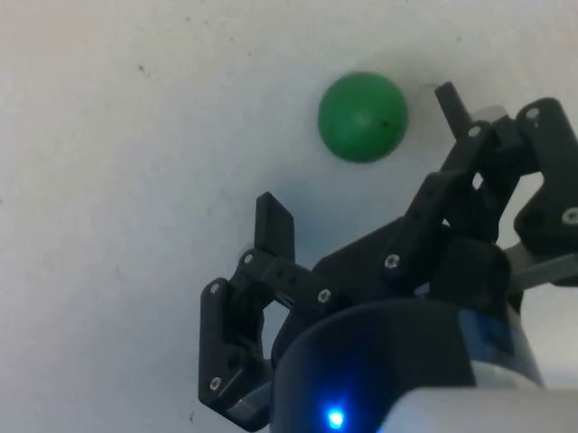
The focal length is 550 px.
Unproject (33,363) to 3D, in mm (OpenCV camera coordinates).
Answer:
(-200, 107, 431)

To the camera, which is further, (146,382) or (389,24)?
(146,382)

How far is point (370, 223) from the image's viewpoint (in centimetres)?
34.2

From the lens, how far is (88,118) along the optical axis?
0.972 feet

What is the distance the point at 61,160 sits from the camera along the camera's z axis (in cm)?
31.2

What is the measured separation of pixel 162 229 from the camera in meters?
0.345

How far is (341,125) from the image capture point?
0.259m

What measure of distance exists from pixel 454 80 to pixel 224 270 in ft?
0.608

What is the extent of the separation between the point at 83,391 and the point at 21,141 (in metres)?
0.236

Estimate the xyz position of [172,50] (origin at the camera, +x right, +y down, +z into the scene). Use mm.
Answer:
(-58, -87, 273)

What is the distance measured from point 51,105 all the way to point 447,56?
0.674 ft

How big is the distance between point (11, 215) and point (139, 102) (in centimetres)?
11.8

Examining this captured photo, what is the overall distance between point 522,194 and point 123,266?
10.05 inches

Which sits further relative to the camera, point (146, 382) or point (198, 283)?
point (146, 382)

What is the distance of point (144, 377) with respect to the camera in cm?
44.2

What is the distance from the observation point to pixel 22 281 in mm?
373

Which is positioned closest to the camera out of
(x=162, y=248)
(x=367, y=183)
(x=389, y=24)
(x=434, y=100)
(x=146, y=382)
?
(x=389, y=24)

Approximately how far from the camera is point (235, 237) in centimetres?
34.9

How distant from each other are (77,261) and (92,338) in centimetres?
7.9

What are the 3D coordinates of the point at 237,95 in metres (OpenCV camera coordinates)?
(-0.028, -0.069, 0.288)

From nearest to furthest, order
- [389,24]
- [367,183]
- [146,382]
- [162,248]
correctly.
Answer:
[389,24] → [367,183] → [162,248] → [146,382]

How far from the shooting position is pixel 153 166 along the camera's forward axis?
315mm

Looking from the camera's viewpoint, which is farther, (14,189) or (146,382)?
(146,382)
